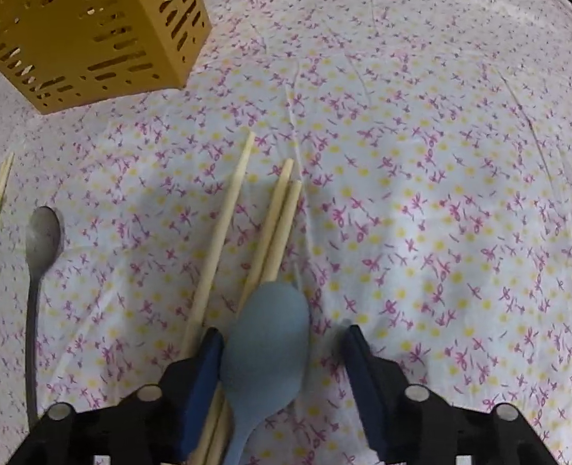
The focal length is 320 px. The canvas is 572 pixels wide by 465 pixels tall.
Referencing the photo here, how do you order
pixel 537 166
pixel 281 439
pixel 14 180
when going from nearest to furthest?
pixel 281 439 < pixel 537 166 < pixel 14 180

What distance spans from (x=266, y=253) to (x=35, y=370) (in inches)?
6.13

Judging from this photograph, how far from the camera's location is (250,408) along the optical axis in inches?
4.17

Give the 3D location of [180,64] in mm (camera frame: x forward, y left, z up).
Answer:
(177, 67, 109)

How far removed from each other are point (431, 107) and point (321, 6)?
12.4 centimetres

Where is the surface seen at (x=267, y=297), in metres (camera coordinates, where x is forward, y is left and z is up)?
(0.124, 0.007, -0.026)

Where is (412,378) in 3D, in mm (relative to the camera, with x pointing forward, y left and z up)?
(111, -52, -58)

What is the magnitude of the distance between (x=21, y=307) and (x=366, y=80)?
0.834 ft

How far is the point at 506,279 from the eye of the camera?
119mm

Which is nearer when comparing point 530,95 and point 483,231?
point 483,231

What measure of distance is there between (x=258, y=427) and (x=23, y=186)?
0.232 metres

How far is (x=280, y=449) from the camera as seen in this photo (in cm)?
10.7

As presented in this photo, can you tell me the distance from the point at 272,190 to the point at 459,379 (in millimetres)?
119

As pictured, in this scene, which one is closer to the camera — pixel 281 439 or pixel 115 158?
pixel 281 439

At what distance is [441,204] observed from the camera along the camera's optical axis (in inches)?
5.34

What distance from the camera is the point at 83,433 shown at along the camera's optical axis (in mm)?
59

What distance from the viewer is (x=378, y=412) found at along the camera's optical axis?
72mm

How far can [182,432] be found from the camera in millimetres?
64

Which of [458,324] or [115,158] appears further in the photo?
[115,158]

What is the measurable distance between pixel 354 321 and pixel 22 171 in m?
0.261

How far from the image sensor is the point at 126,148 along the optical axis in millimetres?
173

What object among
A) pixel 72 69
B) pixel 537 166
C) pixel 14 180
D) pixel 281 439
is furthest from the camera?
pixel 14 180

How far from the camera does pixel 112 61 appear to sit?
16.2 cm
